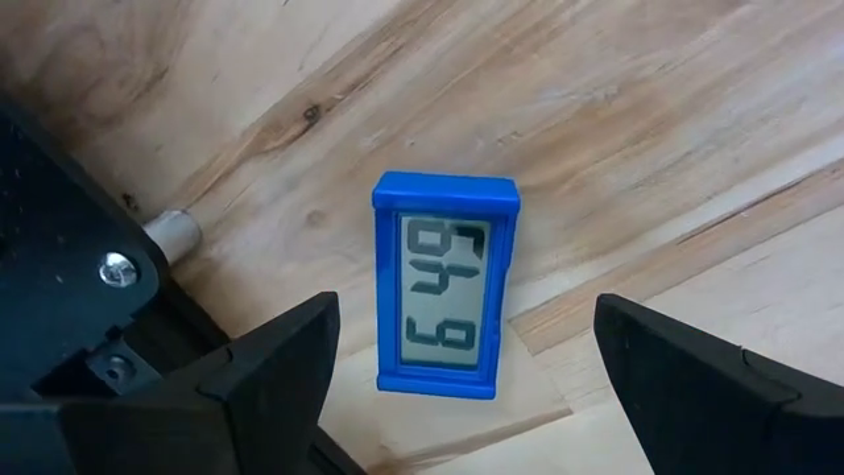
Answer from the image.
**Question:** I'd like to know the width of the blue clock. Use cm.
**Answer:** about 3.3 centimeters

**Question:** Checking: how far is the blue clock from my camera right now (cm)?
**Answer:** about 10.2 centimeters

